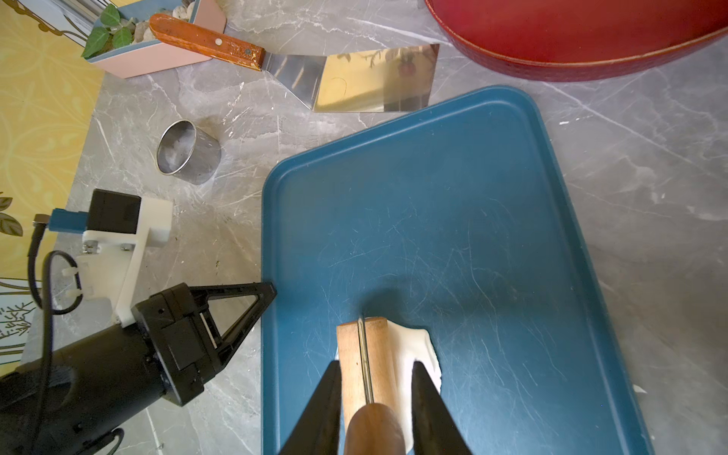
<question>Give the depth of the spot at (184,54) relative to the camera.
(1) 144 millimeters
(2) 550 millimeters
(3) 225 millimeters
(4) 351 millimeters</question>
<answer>(4) 351 millimeters</answer>
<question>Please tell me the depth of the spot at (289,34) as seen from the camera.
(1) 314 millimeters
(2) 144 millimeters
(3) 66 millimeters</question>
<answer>(1) 314 millimeters</answer>
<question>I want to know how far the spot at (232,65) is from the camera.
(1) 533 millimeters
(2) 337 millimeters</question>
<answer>(2) 337 millimeters</answer>
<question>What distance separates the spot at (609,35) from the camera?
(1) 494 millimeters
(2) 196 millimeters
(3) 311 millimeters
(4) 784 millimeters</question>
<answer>(2) 196 millimeters</answer>
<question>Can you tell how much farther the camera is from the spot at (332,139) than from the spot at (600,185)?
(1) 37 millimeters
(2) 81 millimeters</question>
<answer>(2) 81 millimeters</answer>
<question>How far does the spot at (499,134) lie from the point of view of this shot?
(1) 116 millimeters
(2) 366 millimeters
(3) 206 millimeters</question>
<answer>(3) 206 millimeters</answer>
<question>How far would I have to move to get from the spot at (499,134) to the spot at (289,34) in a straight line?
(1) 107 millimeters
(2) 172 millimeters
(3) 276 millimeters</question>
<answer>(3) 276 millimeters</answer>
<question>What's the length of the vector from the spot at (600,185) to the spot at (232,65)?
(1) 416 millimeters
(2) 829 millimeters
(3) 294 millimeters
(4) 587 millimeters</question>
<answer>(1) 416 millimeters</answer>
